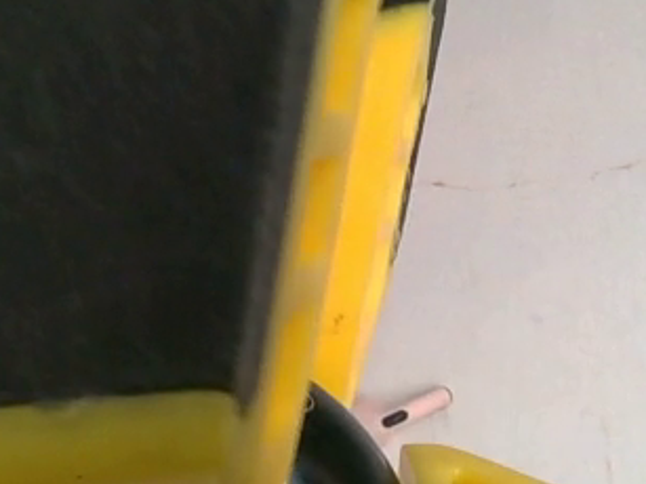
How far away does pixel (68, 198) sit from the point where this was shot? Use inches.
Pixel (68, 198) sits about 1.8 in away.
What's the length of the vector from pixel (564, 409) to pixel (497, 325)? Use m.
Looks like 0.030 m.
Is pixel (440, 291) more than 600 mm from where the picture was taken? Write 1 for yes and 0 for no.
0
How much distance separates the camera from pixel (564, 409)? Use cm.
Maybe 25.5 cm.
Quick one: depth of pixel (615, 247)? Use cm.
About 26.9 cm.
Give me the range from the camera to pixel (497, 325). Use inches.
Pixel (497, 325) sits about 10.4 in away.
